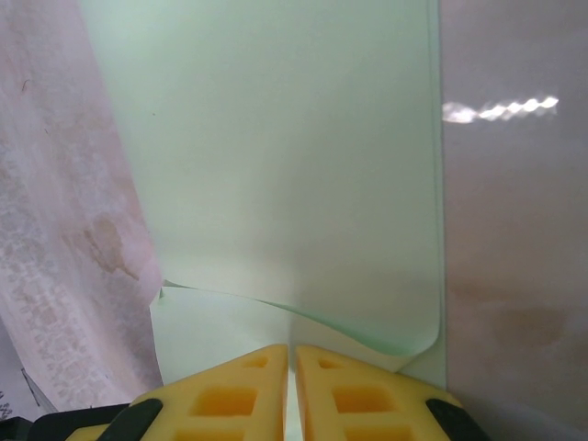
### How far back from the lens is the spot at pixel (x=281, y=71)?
2.6 in.

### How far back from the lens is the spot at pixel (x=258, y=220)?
3.3 in.

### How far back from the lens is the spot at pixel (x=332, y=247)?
2.8 in.

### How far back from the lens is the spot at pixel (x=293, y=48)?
2.5 in.

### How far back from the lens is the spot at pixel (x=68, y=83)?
4.9 in.

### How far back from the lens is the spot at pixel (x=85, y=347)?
9.6 in.

